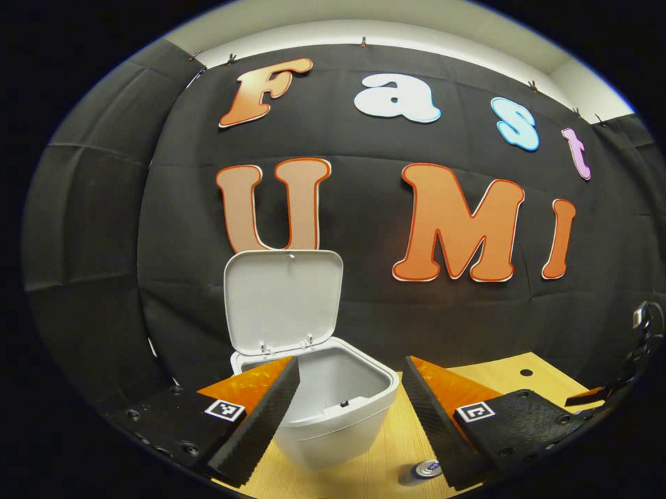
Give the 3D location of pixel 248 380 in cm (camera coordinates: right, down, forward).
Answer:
(-5.0, 8.3, 9.9)

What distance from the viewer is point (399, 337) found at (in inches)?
21.86

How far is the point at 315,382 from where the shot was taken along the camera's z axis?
42.0 cm

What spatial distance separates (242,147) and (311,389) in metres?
0.732

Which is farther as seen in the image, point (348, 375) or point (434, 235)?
point (434, 235)

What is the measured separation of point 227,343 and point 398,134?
0.891 meters

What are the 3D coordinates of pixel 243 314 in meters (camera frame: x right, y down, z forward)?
(-0.147, 0.118, 0.325)

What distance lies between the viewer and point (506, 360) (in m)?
0.540

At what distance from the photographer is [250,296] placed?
32.8cm

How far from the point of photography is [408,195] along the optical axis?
19.29 inches

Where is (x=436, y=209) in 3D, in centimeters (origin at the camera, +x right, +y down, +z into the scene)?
(24.2, -10.9, 47.8)

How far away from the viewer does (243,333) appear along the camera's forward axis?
1.077 feet

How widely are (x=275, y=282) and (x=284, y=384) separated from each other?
25.1 centimetres

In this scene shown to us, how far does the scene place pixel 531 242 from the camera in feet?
1.507

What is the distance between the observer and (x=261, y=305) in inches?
13.44

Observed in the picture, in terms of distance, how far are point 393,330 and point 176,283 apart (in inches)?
26.25

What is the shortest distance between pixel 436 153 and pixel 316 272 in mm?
442

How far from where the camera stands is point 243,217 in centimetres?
55.3

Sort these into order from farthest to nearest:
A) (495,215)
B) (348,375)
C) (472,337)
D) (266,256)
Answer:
(472,337) → (495,215) → (348,375) → (266,256)

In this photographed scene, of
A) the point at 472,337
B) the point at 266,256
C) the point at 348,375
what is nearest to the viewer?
the point at 266,256

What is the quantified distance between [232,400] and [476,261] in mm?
595

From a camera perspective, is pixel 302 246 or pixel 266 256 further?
pixel 302 246

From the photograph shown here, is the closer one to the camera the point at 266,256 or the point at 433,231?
the point at 266,256
